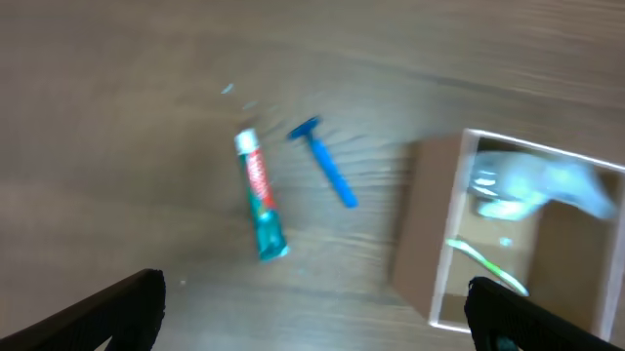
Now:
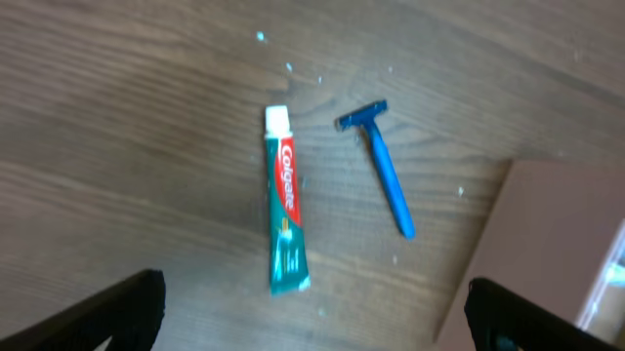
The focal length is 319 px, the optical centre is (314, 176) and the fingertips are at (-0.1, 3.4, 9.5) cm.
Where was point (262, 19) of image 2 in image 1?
[228, 76]
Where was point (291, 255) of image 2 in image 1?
[271, 232]
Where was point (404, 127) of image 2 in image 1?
[336, 132]
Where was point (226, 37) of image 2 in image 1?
[205, 92]
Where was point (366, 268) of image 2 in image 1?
[327, 234]
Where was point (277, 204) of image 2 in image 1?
[253, 198]
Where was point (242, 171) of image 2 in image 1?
[228, 179]
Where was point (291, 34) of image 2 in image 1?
[250, 82]
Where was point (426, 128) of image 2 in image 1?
[351, 130]
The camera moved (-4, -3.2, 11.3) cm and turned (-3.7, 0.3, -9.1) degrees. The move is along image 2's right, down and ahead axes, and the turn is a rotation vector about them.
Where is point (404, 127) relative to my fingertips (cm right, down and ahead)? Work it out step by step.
Match in image 1: (336, 132)
Lens distortion: small
Without the rotation = (336, 132) rotated by (3.7, -0.3, 9.1) degrees = (343, 115)
Parallax in x = 343 - 404 = -61 px
Pixels from centre = 343 - 314 = 29 px
Depth = (focal length * move right - pixels from centre * move ahead) / parallax = (319 * (-4) - 29 * 11.3) / (-61) = (-1276 - 327.7) / (-61) = -1603.7 / (-61) = 26.3 cm
Right of the camera = (x - centre x) * depth / focal length = (404 - 314) * 26.3 / 319 = 7.4 cm
Down from the camera = (y - centre y) * depth / focal length = (127 - 176) * 26.3 / 319 = -4.0 cm
Offset = (right, down, depth) - fingertips = (7.4, -4.0, 26.3) - (-0.1, 3.4, 9.5) = (7.5, -7.4, 16.8) cm
Between the fingers? no
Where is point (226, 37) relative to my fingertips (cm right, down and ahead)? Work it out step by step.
Match in image 1: (205, 92)
Lens distortion: small
Without the rotation = (205, 92) rotated by (3.7, -0.3, 9.1) degrees = (217, 53)
Parallax in y = 53 - 37 = 16 px
Pixels from centre = 53 - 176 = -123 px
Depth = (focal length * move down - pixels from centre * move ahead) / parallax = (319 * (-3.2) - (-123) * 11.3) / 16 = (-1020.8 - (-1389.9)) / 16 = 369.1 / 16 = 23.1 cm
Right of the camera = (x - centre x) * depth / focal length = (226 - 314) * 23.1 / 319 = -6.4 cm
Down from the camera = (y - centre y) * depth / focal length = (37 - 176) * 23.1 / 319 = -10.1 cm
Offset = (right, down, depth) - fingertips = (-6.4, -10.1, 23.1) - (-0.1, 3.4, 9.5) = (-6.3, -13.5, 13.6) cm
Between the fingers? no
